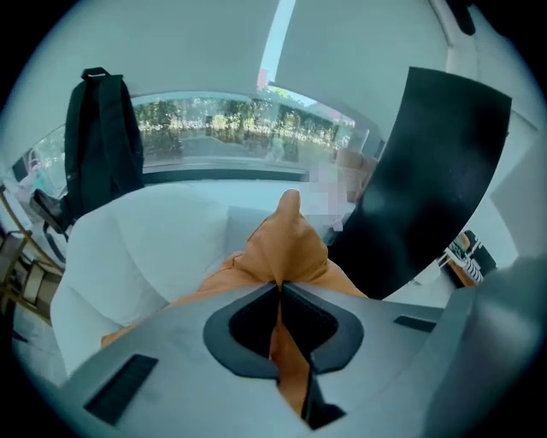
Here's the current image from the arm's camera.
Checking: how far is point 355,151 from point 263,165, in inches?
approx 17.9 in
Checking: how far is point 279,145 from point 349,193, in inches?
approx 18.1 in
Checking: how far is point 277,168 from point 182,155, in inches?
approx 18.9 in
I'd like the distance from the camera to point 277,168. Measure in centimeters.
The depth is 64.1 cm.
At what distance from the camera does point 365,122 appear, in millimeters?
The depth is 480 mm.
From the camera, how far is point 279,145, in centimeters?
65.3 cm from the camera.
